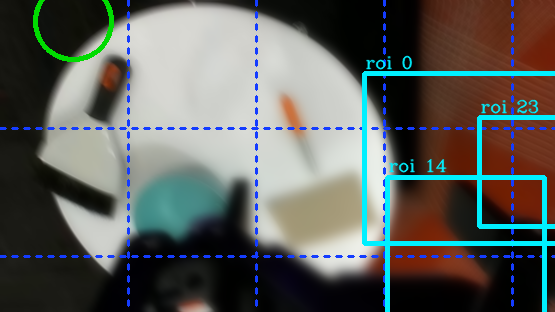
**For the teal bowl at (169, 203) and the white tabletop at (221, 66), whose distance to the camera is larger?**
the teal bowl

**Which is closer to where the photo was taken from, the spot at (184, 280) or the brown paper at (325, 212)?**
the spot at (184, 280)

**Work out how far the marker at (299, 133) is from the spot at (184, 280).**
468 millimetres

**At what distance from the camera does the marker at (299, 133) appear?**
571 millimetres

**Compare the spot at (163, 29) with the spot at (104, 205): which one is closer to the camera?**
the spot at (163, 29)

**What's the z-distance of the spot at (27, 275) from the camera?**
1566 millimetres

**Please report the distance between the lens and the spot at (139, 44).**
530 millimetres

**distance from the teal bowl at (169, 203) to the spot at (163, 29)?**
294 millimetres

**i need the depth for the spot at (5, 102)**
1255 millimetres

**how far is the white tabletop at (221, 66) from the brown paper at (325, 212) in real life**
304 millimetres

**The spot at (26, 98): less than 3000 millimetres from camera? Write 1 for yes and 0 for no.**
1

